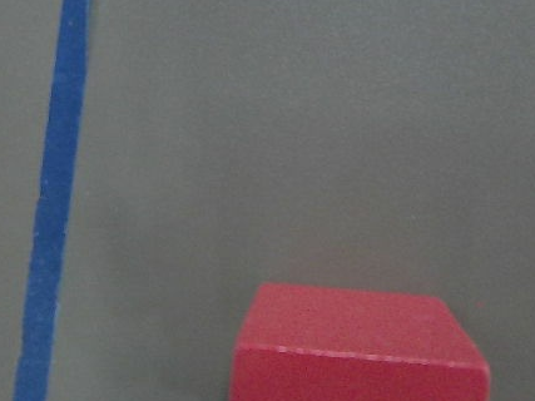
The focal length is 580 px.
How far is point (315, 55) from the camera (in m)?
0.16
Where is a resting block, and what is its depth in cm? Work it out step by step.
Position in the image: (332, 362)
Edge pixels: (234, 360), (484, 360)
Apparent size = 484 − 234 = 250 px
Real size ≈ 5.1 cm
Depth = focal length × real size ÷ apparent size = 580 × 5.1 ÷ 250 = 11.8 cm
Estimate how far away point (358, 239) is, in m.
0.16
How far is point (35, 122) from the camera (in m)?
0.17
